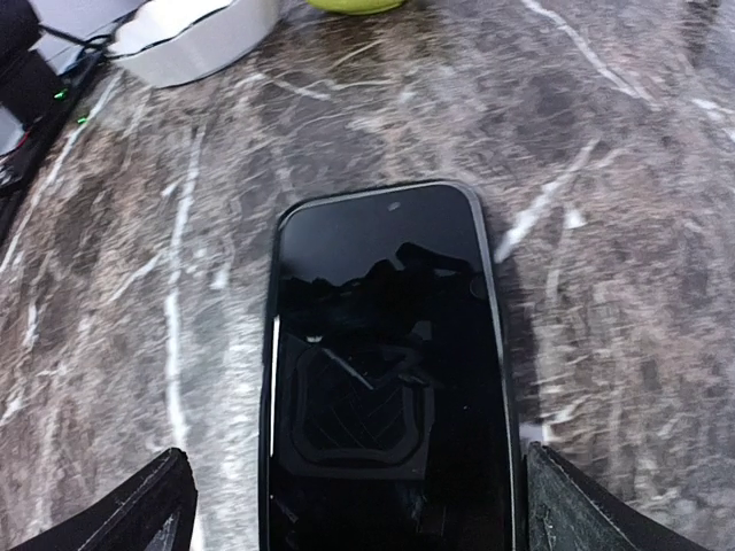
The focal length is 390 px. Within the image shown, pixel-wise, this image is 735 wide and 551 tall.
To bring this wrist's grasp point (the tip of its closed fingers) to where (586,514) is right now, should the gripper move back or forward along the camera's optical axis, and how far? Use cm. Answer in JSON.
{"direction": "back", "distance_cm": 3.0}

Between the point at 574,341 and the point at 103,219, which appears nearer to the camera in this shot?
the point at 574,341

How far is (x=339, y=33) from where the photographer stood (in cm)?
21.8

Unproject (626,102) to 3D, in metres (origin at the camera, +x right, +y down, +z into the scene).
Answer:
(0.133, -0.085, 0.149)

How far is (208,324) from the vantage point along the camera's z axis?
0.14m

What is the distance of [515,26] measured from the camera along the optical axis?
18.9 centimetres

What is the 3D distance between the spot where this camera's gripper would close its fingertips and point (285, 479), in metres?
0.03

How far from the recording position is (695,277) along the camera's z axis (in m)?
0.11

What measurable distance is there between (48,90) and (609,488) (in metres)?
0.47

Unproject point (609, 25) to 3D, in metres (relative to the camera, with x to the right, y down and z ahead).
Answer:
(0.160, -0.159, 0.178)

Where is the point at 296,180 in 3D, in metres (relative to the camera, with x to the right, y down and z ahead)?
(-0.026, -0.042, 0.167)

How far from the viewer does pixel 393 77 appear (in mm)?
186

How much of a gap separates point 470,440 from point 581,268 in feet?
0.23

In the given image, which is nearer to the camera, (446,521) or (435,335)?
(446,521)

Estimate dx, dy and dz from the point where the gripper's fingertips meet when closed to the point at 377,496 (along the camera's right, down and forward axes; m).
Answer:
(0.006, 0.012, 0.009)

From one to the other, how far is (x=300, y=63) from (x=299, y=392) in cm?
18.7

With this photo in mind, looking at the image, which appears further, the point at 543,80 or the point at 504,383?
the point at 543,80

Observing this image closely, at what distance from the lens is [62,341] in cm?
16.1

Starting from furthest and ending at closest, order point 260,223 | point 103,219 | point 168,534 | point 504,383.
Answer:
point 103,219 → point 260,223 → point 504,383 → point 168,534

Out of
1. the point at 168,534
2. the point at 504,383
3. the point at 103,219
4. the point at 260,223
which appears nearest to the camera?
the point at 168,534

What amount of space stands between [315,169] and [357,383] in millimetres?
96

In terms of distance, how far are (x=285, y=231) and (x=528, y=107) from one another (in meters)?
0.12

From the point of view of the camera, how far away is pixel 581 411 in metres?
0.10

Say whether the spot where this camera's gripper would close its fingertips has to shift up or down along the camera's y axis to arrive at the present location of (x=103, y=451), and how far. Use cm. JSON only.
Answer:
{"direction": "down", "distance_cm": 2.2}

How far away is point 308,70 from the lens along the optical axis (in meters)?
0.20

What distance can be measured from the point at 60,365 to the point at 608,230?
0.25m

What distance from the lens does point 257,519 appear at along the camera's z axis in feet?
0.36
